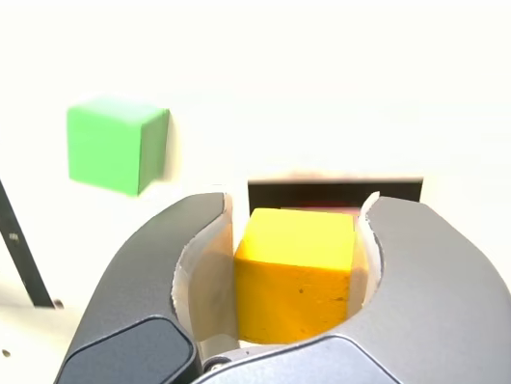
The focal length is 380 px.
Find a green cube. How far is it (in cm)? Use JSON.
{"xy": [117, 137], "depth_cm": 18.2}
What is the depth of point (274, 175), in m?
0.22
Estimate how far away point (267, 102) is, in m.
0.20
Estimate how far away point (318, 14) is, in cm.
17.7
